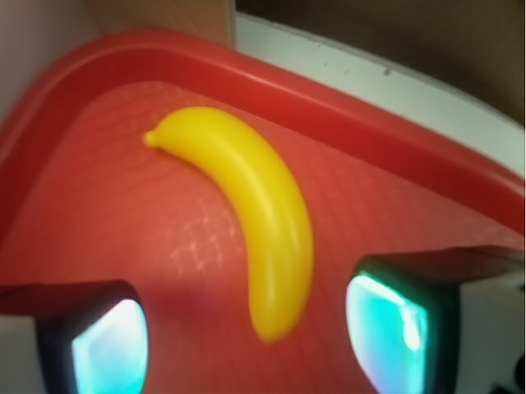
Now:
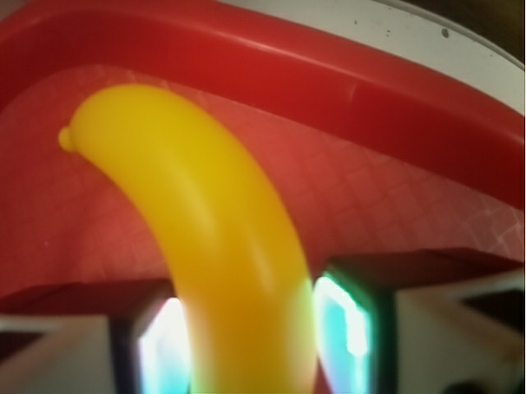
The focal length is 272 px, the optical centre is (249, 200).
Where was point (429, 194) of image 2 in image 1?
[362, 175]
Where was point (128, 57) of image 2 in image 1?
[179, 79]
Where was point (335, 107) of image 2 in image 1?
[306, 119]
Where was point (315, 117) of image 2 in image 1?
[294, 124]
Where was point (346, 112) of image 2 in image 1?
[312, 122]
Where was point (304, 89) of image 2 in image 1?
[288, 108]
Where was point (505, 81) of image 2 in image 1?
[428, 105]
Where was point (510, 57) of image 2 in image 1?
[436, 88]
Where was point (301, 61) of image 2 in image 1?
[286, 92]
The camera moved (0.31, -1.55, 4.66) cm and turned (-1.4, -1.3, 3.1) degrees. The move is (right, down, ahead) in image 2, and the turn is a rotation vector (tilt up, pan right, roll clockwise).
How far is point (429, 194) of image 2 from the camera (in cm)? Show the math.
Same point in image 1: (362, 175)
Lens distortion: too large to triangulate
Depth ≈ 7.2 cm
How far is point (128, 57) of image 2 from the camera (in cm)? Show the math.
Same point in image 1: (179, 79)
Lens distortion: too large to triangulate
Depth ≈ 7.8 cm
